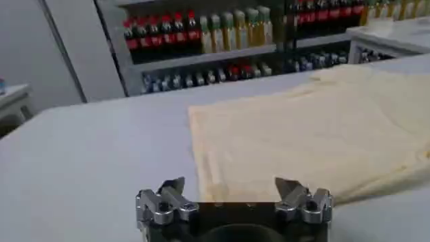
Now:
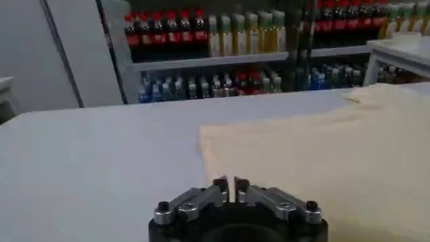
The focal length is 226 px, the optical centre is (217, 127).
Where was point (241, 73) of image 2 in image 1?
[233, 67]
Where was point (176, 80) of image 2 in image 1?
[174, 77]
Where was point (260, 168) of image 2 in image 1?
[232, 131]
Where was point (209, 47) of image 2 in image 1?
[202, 45]
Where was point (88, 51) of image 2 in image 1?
[92, 57]
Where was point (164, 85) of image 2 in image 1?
[163, 83]
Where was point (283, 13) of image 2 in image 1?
[268, 9]
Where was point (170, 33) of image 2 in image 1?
[166, 35]
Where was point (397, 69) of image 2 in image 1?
[379, 53]
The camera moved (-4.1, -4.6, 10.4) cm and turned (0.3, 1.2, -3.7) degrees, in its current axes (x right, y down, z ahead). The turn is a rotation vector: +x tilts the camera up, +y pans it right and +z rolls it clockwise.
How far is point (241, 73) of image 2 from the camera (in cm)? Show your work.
Match in image 1: (233, 67)
Lens distortion: small
Without the rotation = (233, 67) rotated by (-0.3, -1.2, 3.7) degrees = (232, 69)
Disparity in x = 232 - 241 = -9 px, too small to triangulate
Estimated depth ~ 133.6 cm
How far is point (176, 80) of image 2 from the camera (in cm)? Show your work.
Match in image 1: (174, 77)
Lens distortion: small
Without the rotation = (174, 77) rotated by (-0.3, -1.2, 3.7) degrees = (172, 75)
Disparity in y = 75 - 80 = -5 px, too small to triangulate
Estimated depth ~ 135.9 cm
